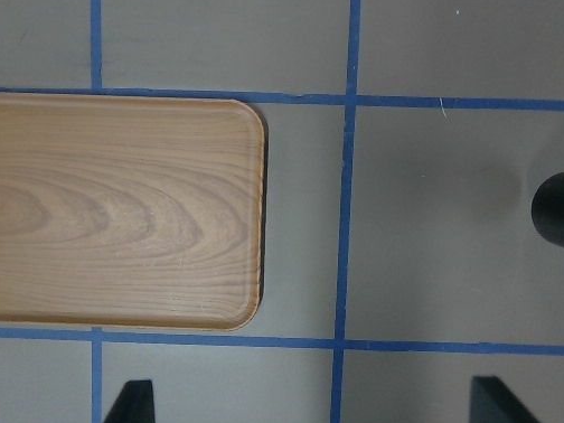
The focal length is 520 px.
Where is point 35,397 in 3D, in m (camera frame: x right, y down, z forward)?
(-0.251, 0.190, 0.523)

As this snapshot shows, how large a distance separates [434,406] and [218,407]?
219mm

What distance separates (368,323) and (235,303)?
13.4 centimetres

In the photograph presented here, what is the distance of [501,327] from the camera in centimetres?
52.4

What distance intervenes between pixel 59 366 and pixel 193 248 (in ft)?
0.60

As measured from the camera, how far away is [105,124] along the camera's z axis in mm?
494

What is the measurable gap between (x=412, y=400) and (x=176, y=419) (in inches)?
9.46

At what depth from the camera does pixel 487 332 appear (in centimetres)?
52.4

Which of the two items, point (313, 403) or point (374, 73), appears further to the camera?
point (313, 403)

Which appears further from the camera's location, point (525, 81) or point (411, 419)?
point (411, 419)

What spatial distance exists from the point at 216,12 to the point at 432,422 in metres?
0.46

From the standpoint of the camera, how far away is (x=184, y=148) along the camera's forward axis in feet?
1.63

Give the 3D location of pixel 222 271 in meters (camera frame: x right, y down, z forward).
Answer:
(-0.059, 0.059, 0.511)

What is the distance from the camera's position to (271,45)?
19.28 inches

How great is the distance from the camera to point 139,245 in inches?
19.96

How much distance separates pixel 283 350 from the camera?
0.52m

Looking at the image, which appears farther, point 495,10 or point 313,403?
point 313,403

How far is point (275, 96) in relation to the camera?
1.624 ft

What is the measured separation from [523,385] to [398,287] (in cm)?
16.3

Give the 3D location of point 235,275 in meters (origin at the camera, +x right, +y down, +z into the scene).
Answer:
(-0.046, 0.063, 0.512)

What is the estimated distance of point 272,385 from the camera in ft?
1.73
